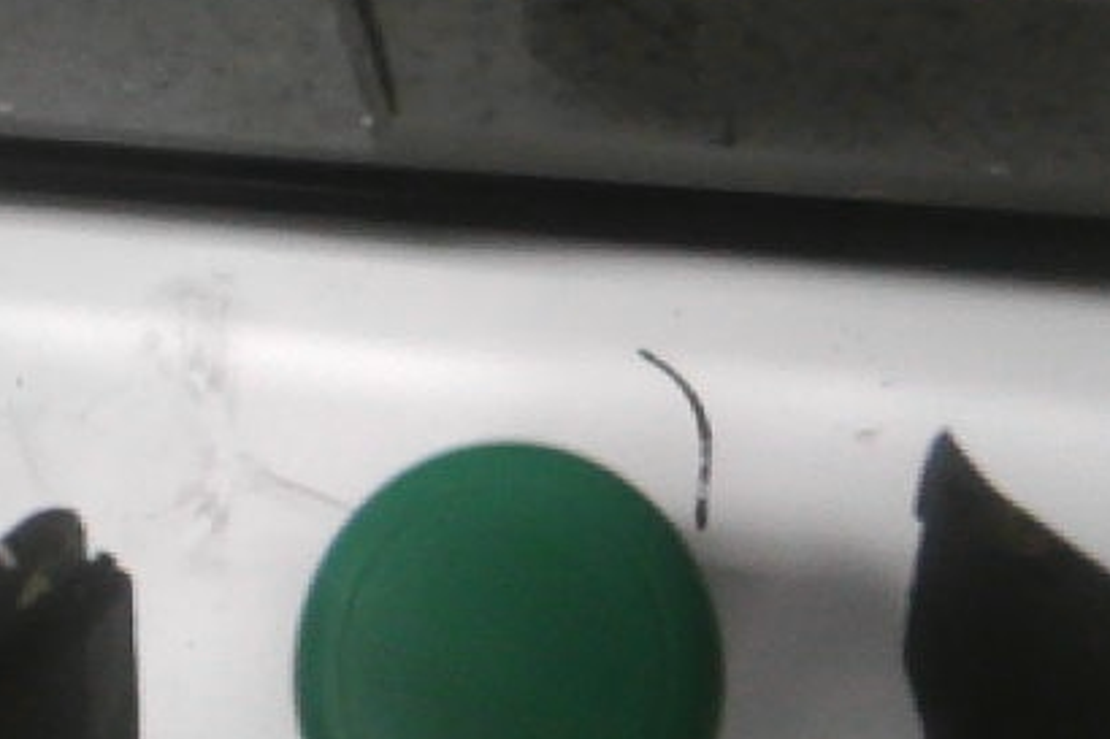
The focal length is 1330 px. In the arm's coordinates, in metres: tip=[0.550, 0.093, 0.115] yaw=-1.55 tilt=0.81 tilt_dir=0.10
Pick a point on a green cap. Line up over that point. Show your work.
Green cap: at (513, 672)
Going straight down, the gripper lands at: (521, 605)
Error right in the picture ≈ 0.000 m
Error up in the picture ≈ -0.006 m
Picture right, in the arm's axes = (cos(yaw), sin(yaw)) = (cos(-1.55), sin(-1.55)) = (0.021, -1.000)
Picture up, in the arm's axes = (-sin(yaw), cos(yaw)) = (1.000, 0.021)
Move = error right × picture right + error up × picture up = 0.000 × (0.021, -1.000) + (-0.006) × (1.000, 0.021) = (-0.006, 0.000) m
Goal = tip + move = (0.550, 0.093) + (-0.006, 0.000) = (0.544, 0.093) m
Distance to move = √((-0.006)² + 0.000²) = 0.006 m
Lined up before moving (within 0.02 m)? 0.006 < 0.02, so yes
